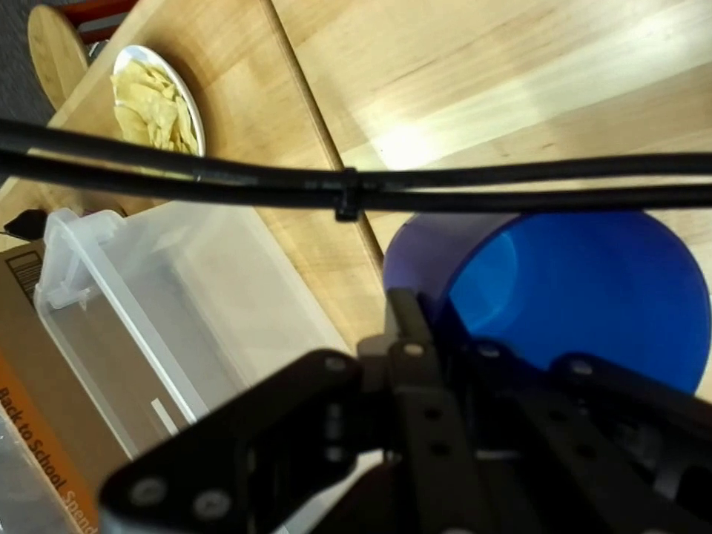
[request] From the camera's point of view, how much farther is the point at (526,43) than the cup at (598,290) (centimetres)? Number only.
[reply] 7.5
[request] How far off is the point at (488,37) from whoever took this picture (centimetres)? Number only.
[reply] 28.7
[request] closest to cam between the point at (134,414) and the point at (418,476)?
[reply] point at (418,476)
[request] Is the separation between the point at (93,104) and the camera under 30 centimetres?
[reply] No
